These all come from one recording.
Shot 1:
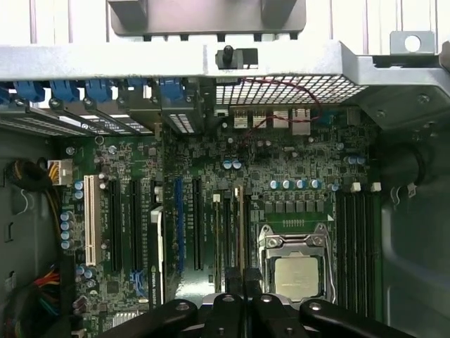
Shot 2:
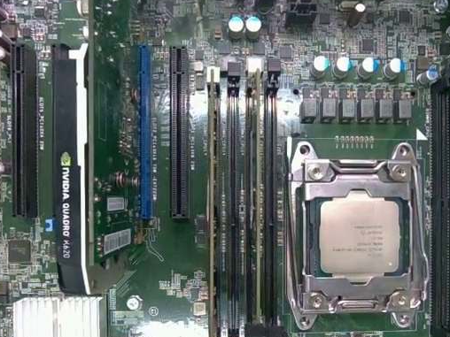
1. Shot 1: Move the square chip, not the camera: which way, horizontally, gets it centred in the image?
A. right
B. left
B.
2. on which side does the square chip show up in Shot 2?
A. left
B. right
A.
